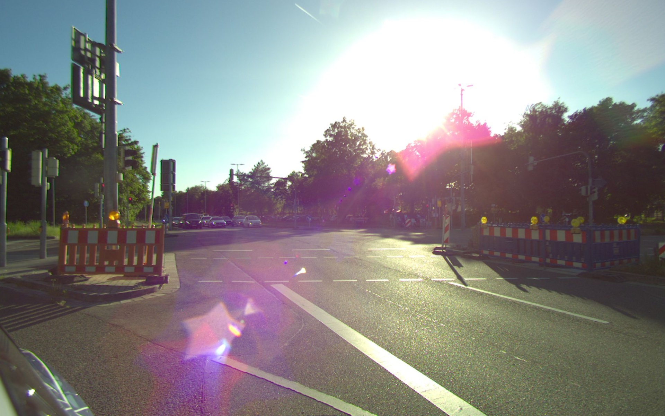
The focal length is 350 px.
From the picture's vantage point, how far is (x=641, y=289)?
747cm

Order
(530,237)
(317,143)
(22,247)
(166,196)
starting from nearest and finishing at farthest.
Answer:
(530,237), (22,247), (166,196), (317,143)

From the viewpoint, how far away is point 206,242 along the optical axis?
709 inches

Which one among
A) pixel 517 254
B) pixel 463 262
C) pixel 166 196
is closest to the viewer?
pixel 463 262

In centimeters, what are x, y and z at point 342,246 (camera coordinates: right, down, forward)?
(66, 173, 1542)

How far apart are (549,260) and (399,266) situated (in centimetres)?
368

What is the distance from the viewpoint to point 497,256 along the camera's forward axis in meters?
9.98

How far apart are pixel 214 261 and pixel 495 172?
144ft

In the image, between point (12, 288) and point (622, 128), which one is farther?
point (622, 128)

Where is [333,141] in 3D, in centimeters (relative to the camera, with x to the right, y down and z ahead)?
(100, -1021, 5602)

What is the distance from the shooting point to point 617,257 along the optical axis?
8089 mm

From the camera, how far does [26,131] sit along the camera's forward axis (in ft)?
122

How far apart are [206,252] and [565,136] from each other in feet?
180

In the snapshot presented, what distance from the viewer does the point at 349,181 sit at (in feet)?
193

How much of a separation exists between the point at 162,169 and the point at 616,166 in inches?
2289

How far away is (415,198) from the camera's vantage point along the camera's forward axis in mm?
51725

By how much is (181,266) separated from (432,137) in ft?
185

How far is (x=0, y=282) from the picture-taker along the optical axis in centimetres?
747

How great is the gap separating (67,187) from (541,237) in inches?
1915

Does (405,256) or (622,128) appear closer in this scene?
(405,256)

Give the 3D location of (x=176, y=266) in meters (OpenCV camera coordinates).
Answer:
(-4.16, 1.61, 9.54)

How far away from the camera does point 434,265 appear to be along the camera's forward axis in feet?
31.4
